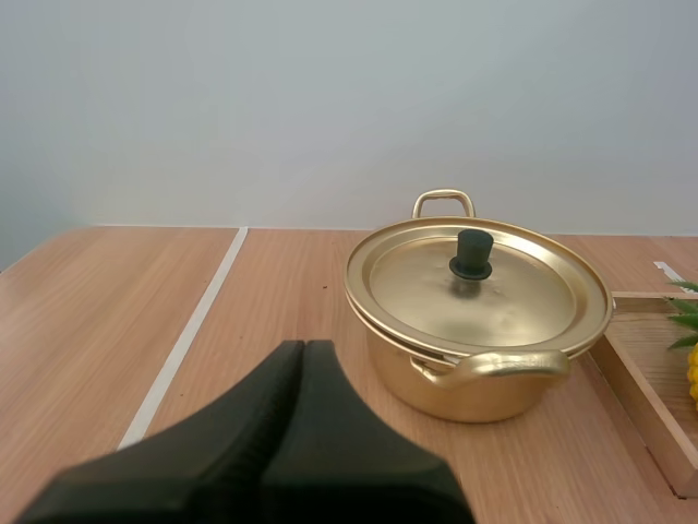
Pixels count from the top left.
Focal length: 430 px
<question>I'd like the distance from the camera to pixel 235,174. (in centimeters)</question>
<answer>47.1 cm.</answer>
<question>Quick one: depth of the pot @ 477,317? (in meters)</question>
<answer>0.248 m.</answer>
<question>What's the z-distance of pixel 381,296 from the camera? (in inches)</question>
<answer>10.7 in.</answer>
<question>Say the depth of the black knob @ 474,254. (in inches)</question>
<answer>10.7 in.</answer>
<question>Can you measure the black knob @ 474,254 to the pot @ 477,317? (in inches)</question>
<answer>1.7 in.</answer>
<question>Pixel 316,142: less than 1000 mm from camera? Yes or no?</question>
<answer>Yes.</answer>
